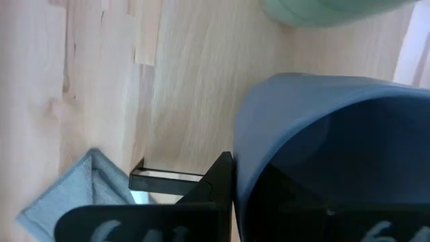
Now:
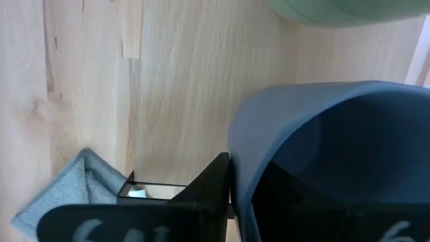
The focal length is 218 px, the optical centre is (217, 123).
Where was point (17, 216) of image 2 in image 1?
[23, 212]
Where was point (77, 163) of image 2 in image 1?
[85, 161]
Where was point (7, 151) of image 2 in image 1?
[19, 148]
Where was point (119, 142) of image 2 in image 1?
[125, 142]
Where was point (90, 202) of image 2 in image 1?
[94, 200]
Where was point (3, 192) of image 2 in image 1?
[11, 189]
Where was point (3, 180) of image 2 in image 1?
[12, 176]
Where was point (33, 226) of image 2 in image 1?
[38, 224]
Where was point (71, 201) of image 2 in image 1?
[77, 199]
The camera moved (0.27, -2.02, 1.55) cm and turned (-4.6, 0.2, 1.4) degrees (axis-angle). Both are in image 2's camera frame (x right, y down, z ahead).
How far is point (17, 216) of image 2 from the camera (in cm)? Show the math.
Same point in image 1: (23, 212)
Lens distortion: small
Corrected for the turn = (23, 212) rotated by (4.6, -0.2, -1.4) degrees = (29, 197)
Parallax in y = 197 − 216 = -19 px
Pixels from centre = 197 − 123 = 74 px
Depth = (focal length × move down − pixels from centre × move ahead) ÷ parallax = (218 × (-2.02) − 74 × 1.55) ÷ (-19) = (-440.36 − 114.7) ÷ (-19) = -555.06 ÷ (-19) = 29.2 cm
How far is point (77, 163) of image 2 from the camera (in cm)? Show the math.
Same point in image 1: (85, 161)
Lens distortion: small
Corrected for the turn = (85, 161) rotated by (4.6, -0.2, -1.4) degrees = (86, 146)
Parallax in y = 146 − 163 = -17 px
Pixels from centre = 146 − 123 = 23 px
Depth = (focal length × move down − pixels from centre × move ahead) ÷ parallax = (218 × (-2.02) − 23 × 1.55) ÷ (-17) = (-440.36 − 35.65) ÷ (-17) = -476.01 ÷ (-17) = 28.0 cm
